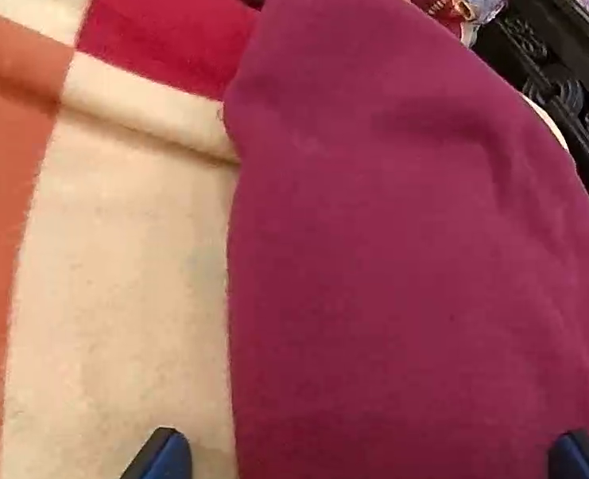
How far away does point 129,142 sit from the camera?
140 millimetres

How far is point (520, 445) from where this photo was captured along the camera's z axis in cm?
9.9

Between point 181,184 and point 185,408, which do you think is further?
point 181,184

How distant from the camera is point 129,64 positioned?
0.479ft

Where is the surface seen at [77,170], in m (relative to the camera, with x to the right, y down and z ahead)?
(-0.061, -0.020, 0.127)

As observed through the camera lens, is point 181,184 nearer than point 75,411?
No

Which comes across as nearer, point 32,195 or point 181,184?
point 32,195

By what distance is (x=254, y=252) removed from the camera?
0.413 ft

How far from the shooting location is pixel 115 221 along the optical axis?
12.6 cm

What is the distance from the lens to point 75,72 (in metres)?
0.134

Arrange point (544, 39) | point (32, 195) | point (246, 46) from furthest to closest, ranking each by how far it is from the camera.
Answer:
point (544, 39) → point (246, 46) → point (32, 195)

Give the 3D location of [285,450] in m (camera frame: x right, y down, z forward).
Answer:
(-0.003, 0.047, 0.102)

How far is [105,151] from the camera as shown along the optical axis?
0.134 metres

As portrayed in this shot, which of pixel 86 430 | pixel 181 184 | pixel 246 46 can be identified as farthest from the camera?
pixel 246 46

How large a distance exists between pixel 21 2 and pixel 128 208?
0.082 meters

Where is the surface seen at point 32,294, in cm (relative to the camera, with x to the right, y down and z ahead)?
(-6.4, 1.1, 10.5)

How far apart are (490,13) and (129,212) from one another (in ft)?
3.601

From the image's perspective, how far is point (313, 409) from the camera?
10.5cm

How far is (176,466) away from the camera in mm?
97

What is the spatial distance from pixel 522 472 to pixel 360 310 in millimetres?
55

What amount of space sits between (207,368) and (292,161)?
0.199 feet

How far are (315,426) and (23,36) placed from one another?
0.141 meters
